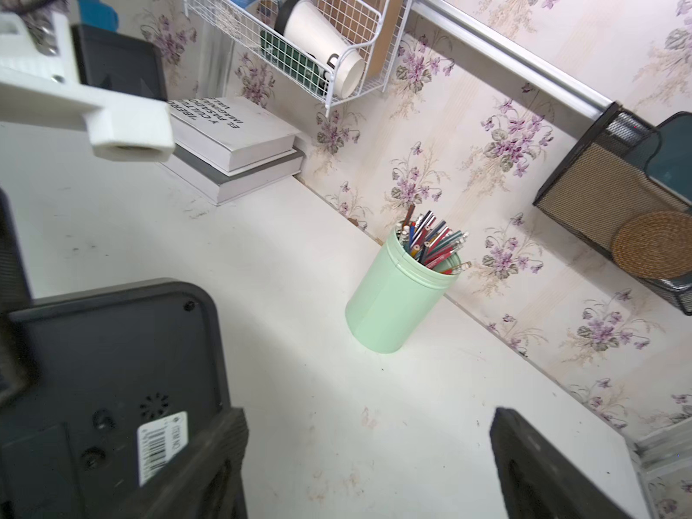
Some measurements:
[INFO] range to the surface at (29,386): 11 centimetres
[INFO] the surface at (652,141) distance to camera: 35 centimetres
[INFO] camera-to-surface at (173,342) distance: 14 centimetres
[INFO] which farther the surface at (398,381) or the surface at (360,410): The surface at (398,381)
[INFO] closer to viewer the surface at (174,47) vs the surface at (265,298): The surface at (265,298)
